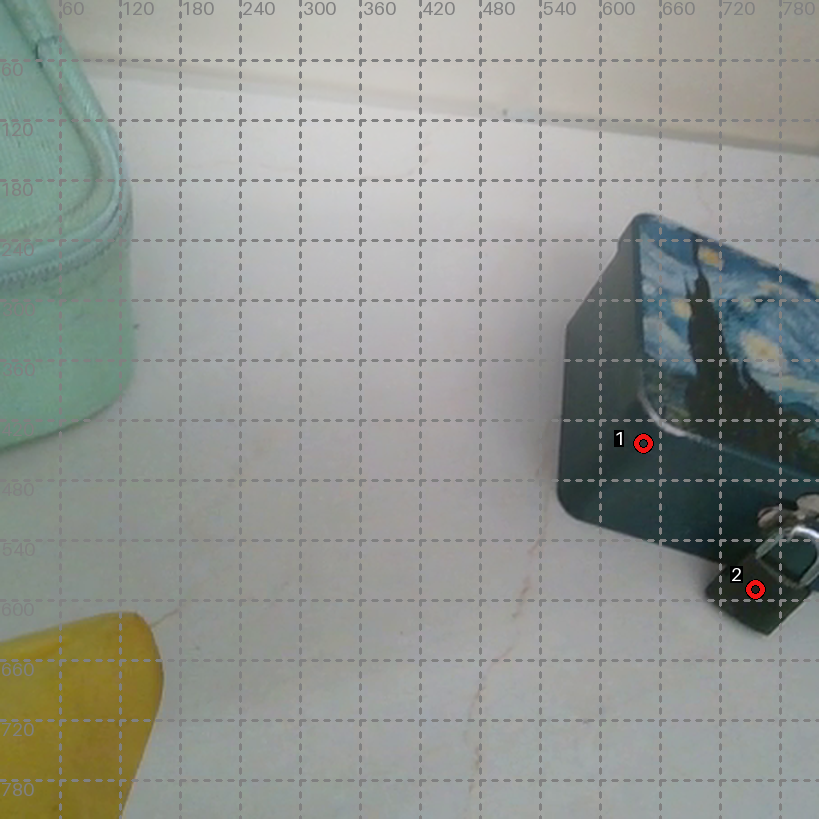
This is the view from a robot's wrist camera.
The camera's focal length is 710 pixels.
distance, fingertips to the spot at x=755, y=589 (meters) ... 0.232
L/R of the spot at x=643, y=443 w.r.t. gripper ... right
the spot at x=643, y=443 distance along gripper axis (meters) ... 0.154
